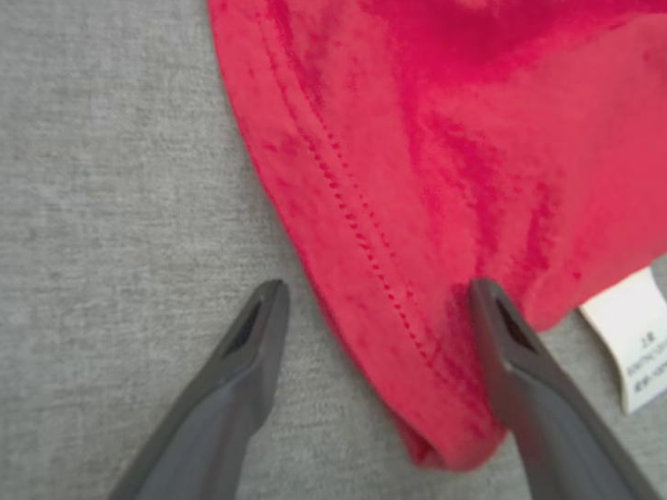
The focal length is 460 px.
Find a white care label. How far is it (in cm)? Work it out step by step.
Location: (638, 337)
Opposite edges: (614, 285), (662, 393)
Apparent span = sqrt((662 - 614)^2 + (393 - 285)^2) = 118 px
True span: about 3.0 cm
Distance = focal length * true span / apparent span = 460 * 3.0 / 118 = 11.7 cm
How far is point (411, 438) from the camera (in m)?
0.096
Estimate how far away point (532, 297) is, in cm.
10.6
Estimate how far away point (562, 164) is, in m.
0.110
